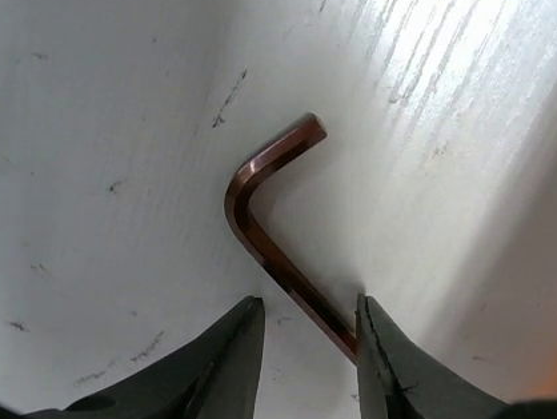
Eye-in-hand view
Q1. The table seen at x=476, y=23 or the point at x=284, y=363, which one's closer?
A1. The table seen at x=476, y=23.

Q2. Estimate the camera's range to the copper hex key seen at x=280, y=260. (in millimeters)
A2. Approx. 141 mm.

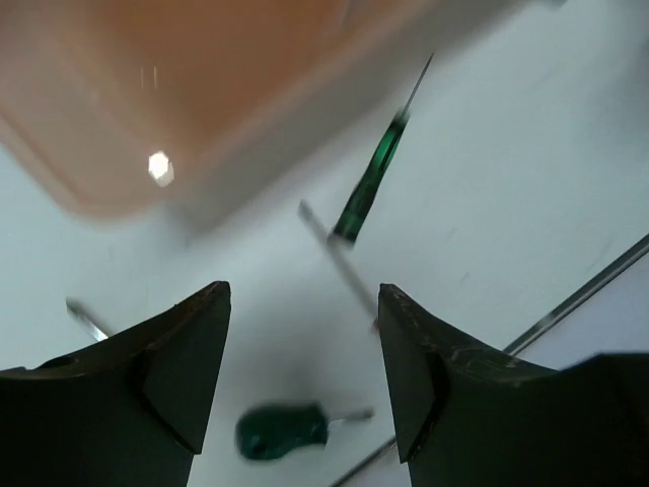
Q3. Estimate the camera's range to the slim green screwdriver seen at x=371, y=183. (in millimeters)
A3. Approx. 271 mm.

